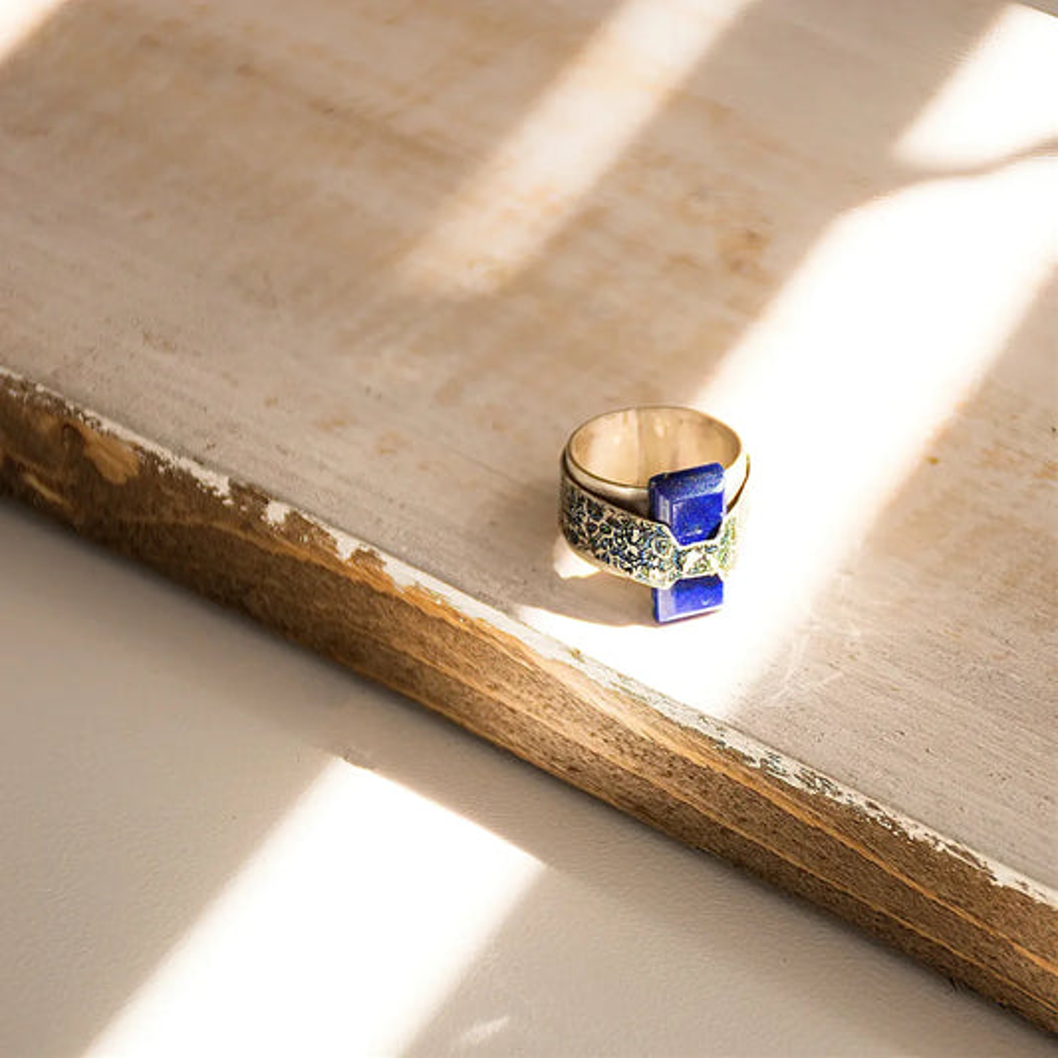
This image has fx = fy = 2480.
Distance of the textured metal inlay near (642, 540) relative to the blue lapis lazuli stone near (689, 527)? Roughly is fine.
Answer: 6 millimeters
does the ring sit further than 500 millimeters away from the lens
A) No
B) Yes
Answer: A) No
How far is the ring near (658, 503) from the surface at (991, 511)?
A) 91 millimeters
B) 174 millimeters
C) 25 millimeters
D) 47 millimeters
Answer: D) 47 millimeters
Range to the textured metal inlay?
A) 79 millimeters
B) 183 millimeters
C) 120 millimeters
D) 279 millimeters
Answer: D) 279 millimeters
Is the surface at (991, 511) more remote from the camera than the surface at (868, 88)?
A) No
B) Yes
Answer: A) No
the depth at the blue lapis lazuli stone?
A) 600 millimeters
B) 278 millimeters
Answer: B) 278 millimeters
